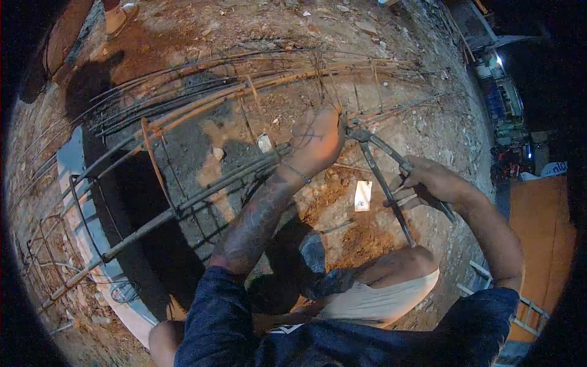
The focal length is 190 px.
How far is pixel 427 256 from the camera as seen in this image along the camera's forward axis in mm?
285

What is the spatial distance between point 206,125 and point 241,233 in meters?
0.381

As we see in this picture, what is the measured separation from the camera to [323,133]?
24.4 centimetres

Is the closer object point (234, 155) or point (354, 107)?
point (234, 155)

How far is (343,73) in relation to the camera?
724mm

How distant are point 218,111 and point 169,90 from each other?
190mm

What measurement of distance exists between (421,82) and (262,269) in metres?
1.600

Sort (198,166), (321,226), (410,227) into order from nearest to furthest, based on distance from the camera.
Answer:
(198,166), (321,226), (410,227)

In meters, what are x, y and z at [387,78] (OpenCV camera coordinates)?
(0.516, -0.574, 0.847)

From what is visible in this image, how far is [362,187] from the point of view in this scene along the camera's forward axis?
2.298ft

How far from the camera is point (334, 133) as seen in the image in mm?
252

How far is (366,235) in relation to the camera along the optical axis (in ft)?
2.309

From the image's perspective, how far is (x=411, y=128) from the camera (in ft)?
2.950

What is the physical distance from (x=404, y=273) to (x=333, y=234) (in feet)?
1.200

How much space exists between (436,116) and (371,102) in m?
0.857

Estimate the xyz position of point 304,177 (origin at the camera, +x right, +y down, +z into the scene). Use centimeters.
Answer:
(1.2, -0.4, 24.4)

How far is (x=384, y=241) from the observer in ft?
2.429

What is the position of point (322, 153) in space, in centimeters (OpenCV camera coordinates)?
(3.5, -3.6, 24.4)

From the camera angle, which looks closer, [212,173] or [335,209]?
[212,173]

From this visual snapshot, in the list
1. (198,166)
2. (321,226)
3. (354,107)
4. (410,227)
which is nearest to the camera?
(198,166)

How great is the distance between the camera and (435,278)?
250mm

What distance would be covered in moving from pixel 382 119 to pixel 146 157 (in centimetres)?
103.0

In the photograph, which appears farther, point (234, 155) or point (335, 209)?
point (335, 209)
